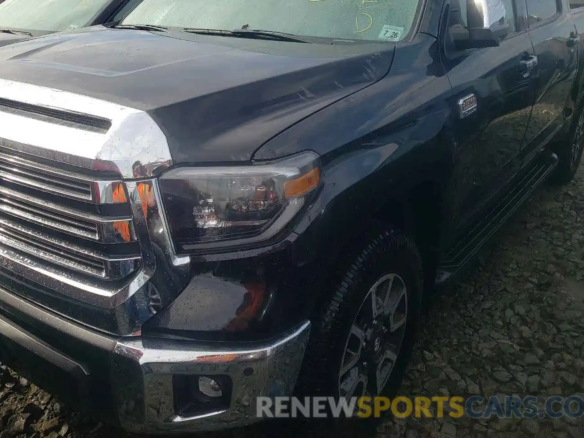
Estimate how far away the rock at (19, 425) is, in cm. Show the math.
Edges: (3, 430), (32, 430)
Physical size ≈ 11.8 cm
Size in the image = 32 - 3 = 29 px
Focal length ≈ 590 px
Distance = focal length * physical size / size in the image = 590 * 11.8 / 29 = 240.1 cm
